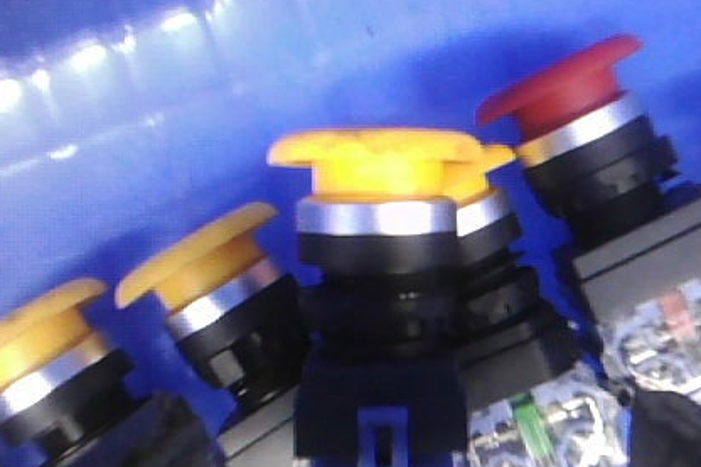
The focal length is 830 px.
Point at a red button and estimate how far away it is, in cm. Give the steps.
Location: (570, 88)
Edge pixels: (551, 66), (577, 117)
Size in the image = √((577 − 551)² + (117 − 66)²) = 57 px
Physical size ≈ 1.1 cm
Depth = focal length × physical size / size in the image = 830 × 1.1 / 57 = 16.0 cm
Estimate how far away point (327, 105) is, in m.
0.180
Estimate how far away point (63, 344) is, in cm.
15.4
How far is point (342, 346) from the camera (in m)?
0.129
